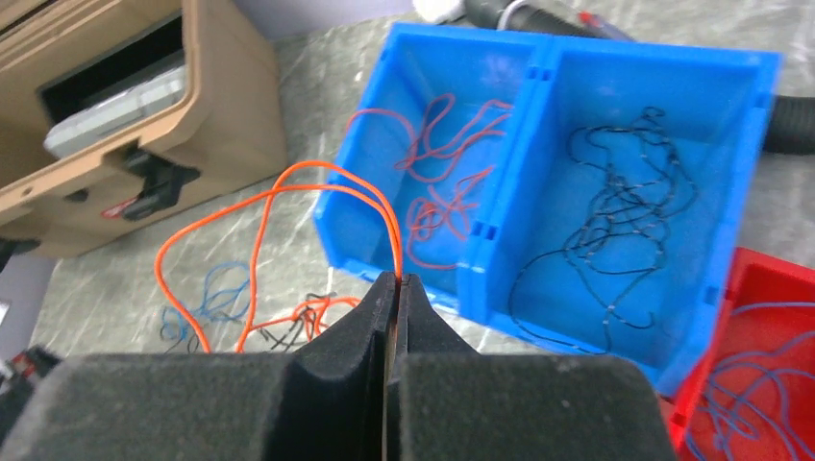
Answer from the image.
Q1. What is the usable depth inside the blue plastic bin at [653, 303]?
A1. 10.7 centimeters

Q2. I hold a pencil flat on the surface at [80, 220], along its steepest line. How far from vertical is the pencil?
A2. 6°

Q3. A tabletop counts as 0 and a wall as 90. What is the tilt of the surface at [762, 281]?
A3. 79°

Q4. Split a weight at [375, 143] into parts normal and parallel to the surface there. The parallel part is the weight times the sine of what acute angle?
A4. 87°

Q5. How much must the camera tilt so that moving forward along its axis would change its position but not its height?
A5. 64°

